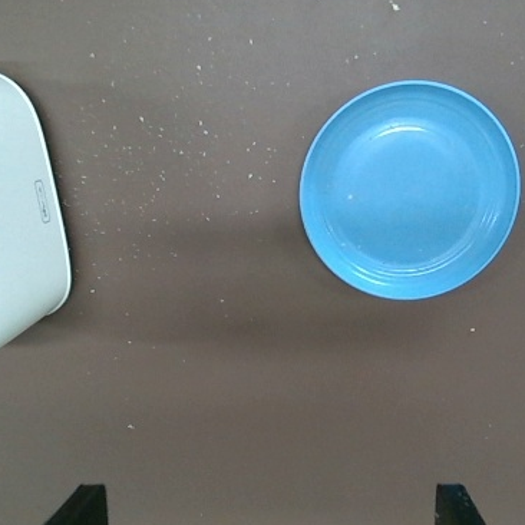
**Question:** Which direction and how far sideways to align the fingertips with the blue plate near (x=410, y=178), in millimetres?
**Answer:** 103 right

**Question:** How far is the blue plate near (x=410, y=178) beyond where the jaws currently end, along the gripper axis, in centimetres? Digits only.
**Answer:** 36

